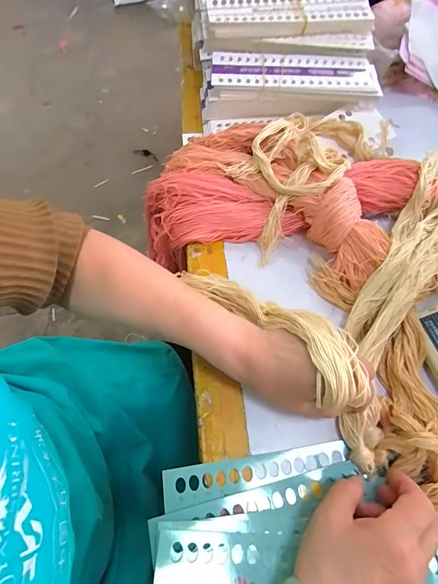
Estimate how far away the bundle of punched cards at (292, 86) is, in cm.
53.5
